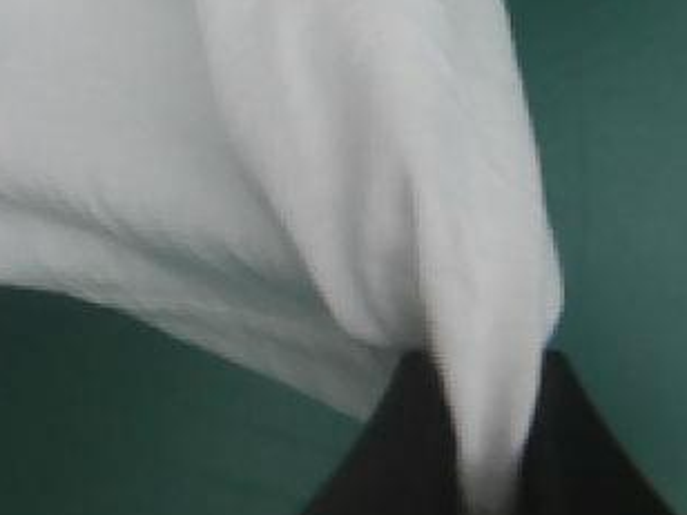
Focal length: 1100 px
### Could you estimate how far the point at (x=184, y=511) is from the camera in inches?
Along the camera's viewing axis, the point at (x=184, y=511) is 11.0 inches out.

### From this vantage point, how far off is the point at (x=585, y=431) in inches?
In this image, the depth of the point at (x=585, y=431) is roughly 3.9 inches.

### What's the z-distance of the point at (x=54, y=409) from the camera in inches?
The range from the camera to the point at (x=54, y=409) is 11.1 inches.

